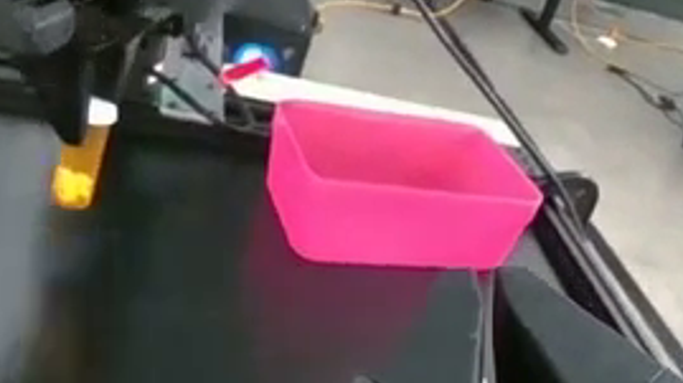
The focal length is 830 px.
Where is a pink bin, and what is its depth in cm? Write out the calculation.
Location: (402, 191)
Edge pixels: (266, 176), (533, 211)
Size in the image = sqrt((533 - 266)^2 + (211 - 176)^2) = 269 px
Actual size ≈ 19.4 cm
Distance from the camera = focal length * actual size / size in the image = 830 * 19.4 / 269 = 59.9 cm
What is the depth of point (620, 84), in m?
4.308
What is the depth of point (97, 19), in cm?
41.7
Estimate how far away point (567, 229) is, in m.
0.701
